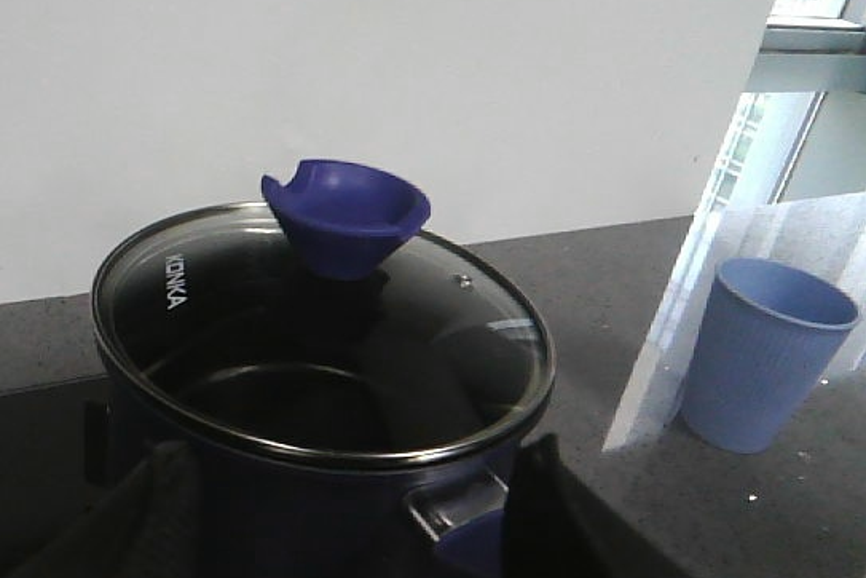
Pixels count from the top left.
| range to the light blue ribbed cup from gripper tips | 408 millimeters. |
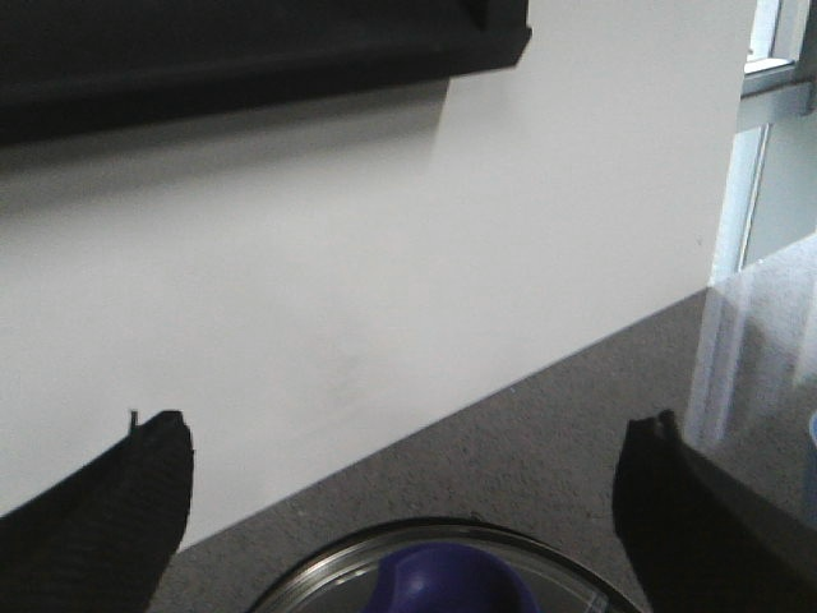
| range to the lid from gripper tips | 166 millimeters. |
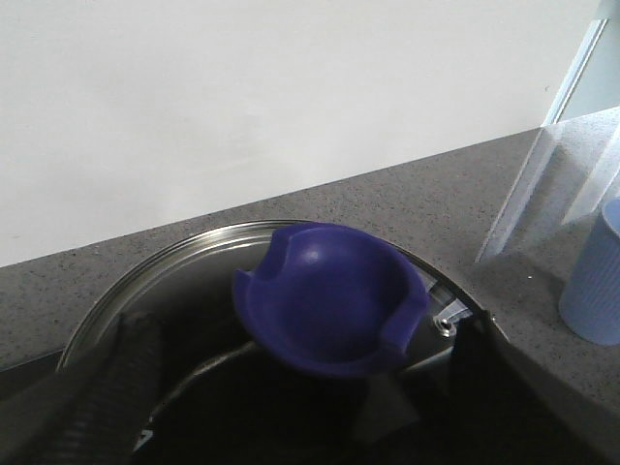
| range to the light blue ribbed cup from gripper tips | 357 millimeters. |
